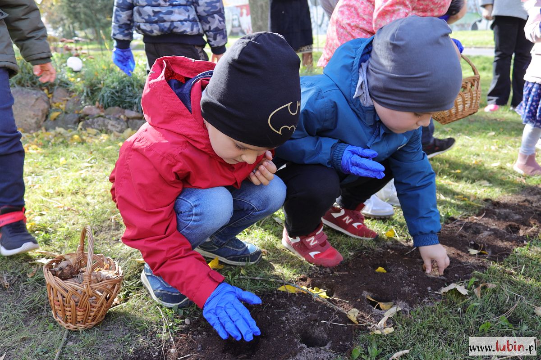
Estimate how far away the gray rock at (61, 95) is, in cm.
464.1
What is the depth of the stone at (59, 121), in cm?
447.3
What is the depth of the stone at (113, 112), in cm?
444.9
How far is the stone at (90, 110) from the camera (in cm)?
445.7
